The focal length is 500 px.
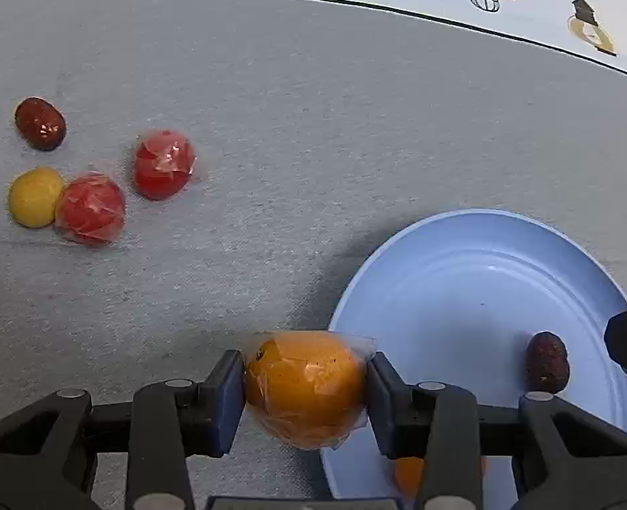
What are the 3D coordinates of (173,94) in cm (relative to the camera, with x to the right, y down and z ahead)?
(-7.9, -9.1, 26.0)

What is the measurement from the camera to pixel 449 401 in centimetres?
9.8

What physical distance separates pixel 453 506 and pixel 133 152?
228 mm

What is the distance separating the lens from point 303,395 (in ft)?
0.419

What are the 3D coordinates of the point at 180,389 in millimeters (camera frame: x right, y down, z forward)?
(-29, 29, 102)

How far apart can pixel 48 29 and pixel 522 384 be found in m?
0.348

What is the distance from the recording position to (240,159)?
25.3 cm

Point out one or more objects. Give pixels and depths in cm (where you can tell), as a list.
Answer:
- light blue plate (487,278): 24.8 cm
- dark date (38,122): 21.4 cm
- small orange fruit (409,471)
- plastic-wrapped orange fruit (307,396): 12.8 cm

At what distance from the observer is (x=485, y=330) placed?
0.238m

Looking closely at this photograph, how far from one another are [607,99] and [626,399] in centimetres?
27.3

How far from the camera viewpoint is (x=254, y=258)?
231mm

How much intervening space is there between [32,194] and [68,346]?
6.9 cm

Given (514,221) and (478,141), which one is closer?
(514,221)

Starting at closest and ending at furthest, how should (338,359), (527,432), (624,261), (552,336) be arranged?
(527,432), (338,359), (552,336), (624,261)

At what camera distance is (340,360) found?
13.3 centimetres

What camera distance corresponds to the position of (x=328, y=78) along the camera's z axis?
11.55 inches

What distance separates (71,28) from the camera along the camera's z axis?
0.264 metres

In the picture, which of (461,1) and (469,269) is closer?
(469,269)
